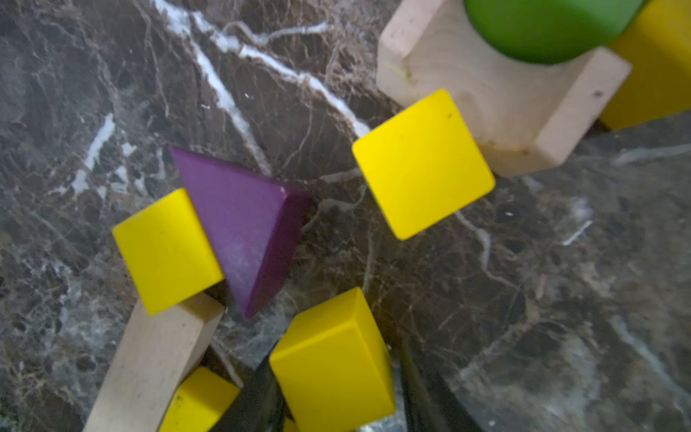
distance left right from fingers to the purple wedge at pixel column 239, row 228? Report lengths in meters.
left: 0.033 m
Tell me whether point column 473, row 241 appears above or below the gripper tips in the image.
above
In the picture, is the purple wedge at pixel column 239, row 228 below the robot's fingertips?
no
